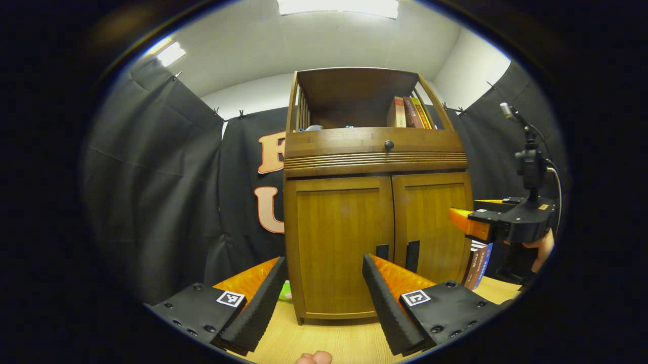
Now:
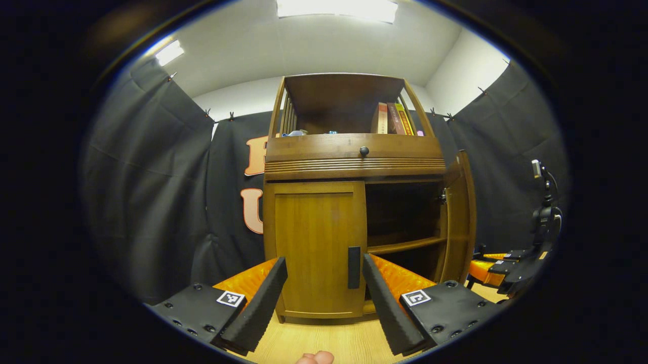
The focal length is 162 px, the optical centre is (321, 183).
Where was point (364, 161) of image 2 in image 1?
[389, 155]
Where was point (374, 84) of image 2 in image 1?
[388, 78]
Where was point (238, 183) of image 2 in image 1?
[251, 182]
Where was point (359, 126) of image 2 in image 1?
[375, 121]
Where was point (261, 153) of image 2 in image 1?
[275, 150]
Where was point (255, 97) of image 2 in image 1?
[262, 96]
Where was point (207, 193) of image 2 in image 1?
[219, 192]
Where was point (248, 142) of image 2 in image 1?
[260, 140]
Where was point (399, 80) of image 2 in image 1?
[413, 74]
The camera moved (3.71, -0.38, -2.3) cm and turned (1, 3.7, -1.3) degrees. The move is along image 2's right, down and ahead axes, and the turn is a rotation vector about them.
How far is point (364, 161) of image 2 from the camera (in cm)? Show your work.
In image 1: (389, 155)
Lens distortion: too large to triangulate
Depth by eye ≈ 44.9 cm
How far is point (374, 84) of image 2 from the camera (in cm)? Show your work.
In image 1: (388, 78)
Lens distortion: too large to triangulate
Depth by eye ≈ 65.3 cm
